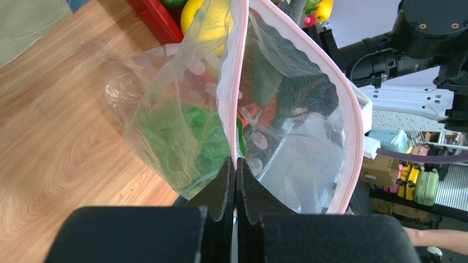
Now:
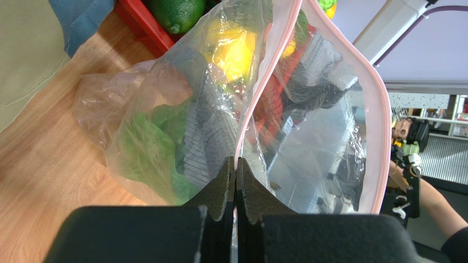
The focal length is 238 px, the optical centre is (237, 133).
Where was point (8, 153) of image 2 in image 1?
[11, 101]
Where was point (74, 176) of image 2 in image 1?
[69, 135]
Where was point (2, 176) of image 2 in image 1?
[2, 122]
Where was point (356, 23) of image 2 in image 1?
[357, 31]
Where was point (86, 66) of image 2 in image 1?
[90, 35]
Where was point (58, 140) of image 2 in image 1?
[57, 98]
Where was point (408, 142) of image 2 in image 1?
[426, 169]
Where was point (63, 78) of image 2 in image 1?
[68, 42]
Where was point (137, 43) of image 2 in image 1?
[139, 22]
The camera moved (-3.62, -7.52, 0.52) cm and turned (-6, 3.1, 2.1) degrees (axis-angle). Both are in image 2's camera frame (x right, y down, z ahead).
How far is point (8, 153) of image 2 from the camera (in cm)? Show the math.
In image 1: (11, 101)
Lens distortion: small
Corrected for the turn = (11, 101) rotated by (6, -3.1, -2.1) degrees = (-21, 82)
Shift in y = 82 − 153 = -71 px
Pixels from centre = 82 − 133 = -51 px
Depth = (focal length × move down − pixels from centre × move ahead) ÷ shift = (238 × (-7.52) − (-51) × 0.52) ÷ (-71) = (-1789.76 − (-26.52)) ÷ (-71) = -1763.24 ÷ (-71) = 24.8 cm
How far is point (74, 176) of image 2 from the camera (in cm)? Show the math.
In image 1: (69, 135)
Lens distortion: small
Corrected for the turn = (69, 135) rotated by (6, -3.1, -2.1) degrees = (48, 116)
Shift in y = 116 − 176 = -60 px
Pixels from centre = 116 − 133 = -17 px
Depth = (focal length × move down − pixels from centre × move ahead) ÷ shift = (238 × (-7.52) − (-17) × 0.52) ÷ (-60) = (-1789.76 − (-8.84)) ÷ (-60) = -1780.92 ÷ (-60) = 29.7 cm
